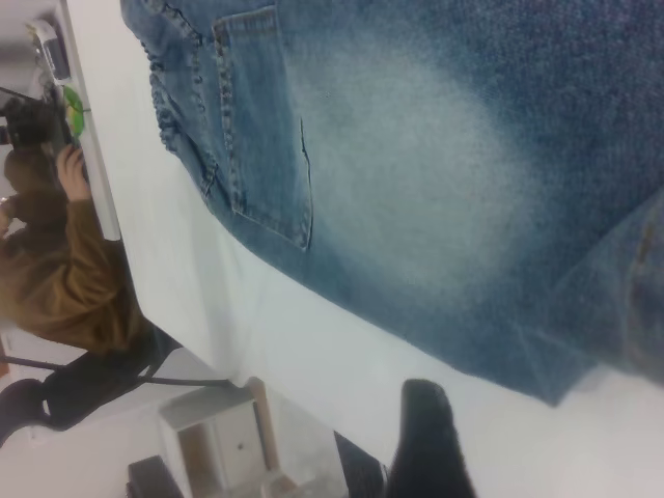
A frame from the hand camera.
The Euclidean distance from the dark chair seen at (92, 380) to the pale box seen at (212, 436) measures 5.2 feet.
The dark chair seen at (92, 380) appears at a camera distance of 5.7 feet.
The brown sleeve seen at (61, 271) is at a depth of 5.3 feet.
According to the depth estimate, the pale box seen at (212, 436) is 10.5 feet from the camera.
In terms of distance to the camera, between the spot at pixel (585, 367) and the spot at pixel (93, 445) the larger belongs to the spot at pixel (93, 445).
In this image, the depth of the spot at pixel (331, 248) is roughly 1.0 feet.
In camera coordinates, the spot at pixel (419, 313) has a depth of 0.8 feet.
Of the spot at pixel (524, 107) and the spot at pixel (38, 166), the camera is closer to the spot at pixel (524, 107).
